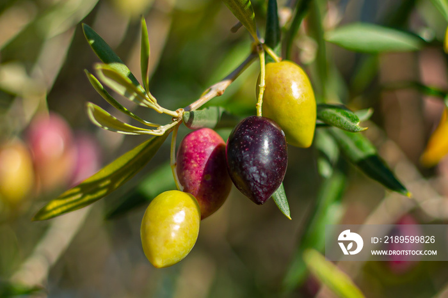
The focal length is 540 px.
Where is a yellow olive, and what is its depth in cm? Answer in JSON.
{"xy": [290, 101], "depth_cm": 13.5}
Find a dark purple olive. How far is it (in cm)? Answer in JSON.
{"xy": [256, 157], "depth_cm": 12.8}
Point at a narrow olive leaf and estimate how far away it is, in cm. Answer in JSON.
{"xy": [103, 180], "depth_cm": 15.1}
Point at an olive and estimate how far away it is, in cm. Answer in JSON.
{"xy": [204, 169], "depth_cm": 13.9}
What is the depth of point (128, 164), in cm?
15.1
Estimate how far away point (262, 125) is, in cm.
13.1
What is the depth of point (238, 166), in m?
0.129
